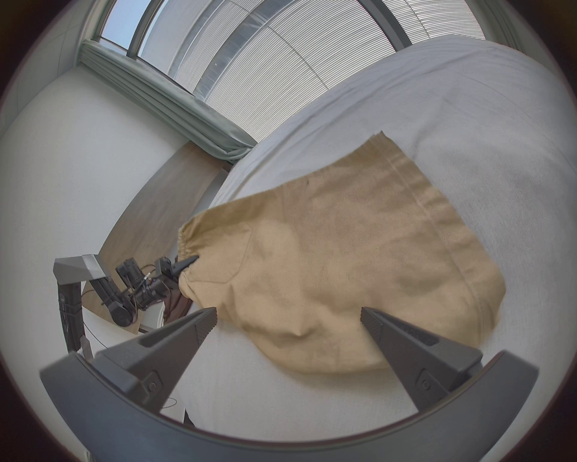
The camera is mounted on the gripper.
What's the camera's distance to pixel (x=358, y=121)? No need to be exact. 27 centimeters
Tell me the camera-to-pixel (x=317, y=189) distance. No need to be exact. 22 centimeters
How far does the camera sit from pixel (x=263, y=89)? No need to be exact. 88 centimeters
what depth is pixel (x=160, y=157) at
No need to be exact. 93 centimeters
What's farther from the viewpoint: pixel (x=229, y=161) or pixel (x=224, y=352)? pixel (x=229, y=161)
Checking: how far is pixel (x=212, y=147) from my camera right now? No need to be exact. 112 centimeters
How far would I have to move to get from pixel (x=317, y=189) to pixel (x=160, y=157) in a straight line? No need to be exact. 136 centimeters
